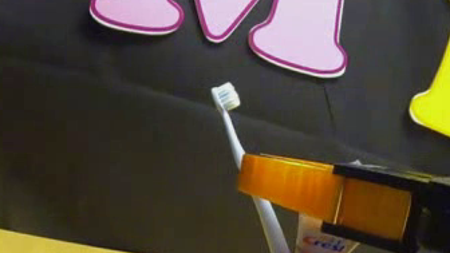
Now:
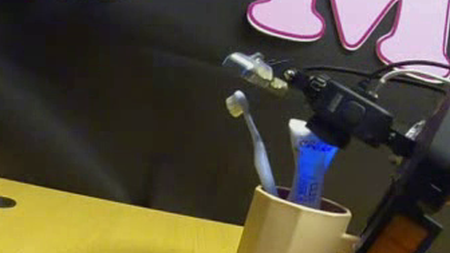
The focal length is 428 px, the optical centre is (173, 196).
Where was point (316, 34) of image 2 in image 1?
[172, 25]
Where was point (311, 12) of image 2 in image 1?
[166, 1]
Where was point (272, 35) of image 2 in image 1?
[119, 29]
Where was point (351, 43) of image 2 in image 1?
[216, 34]
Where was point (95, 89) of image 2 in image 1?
out of view
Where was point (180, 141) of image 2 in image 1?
[27, 153]
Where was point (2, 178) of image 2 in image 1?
out of view
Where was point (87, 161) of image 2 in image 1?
out of view
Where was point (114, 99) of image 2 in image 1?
out of view
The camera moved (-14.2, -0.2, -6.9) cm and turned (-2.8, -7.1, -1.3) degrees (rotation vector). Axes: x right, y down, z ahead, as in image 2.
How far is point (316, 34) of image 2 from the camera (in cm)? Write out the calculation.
Match in image 1: (172, 25)
Lens distortion: too large to triangulate
Depth ~ 56.6 cm
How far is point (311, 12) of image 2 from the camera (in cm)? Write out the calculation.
Match in image 1: (166, 1)
Lens distortion: too large to triangulate
Depth ~ 55.3 cm
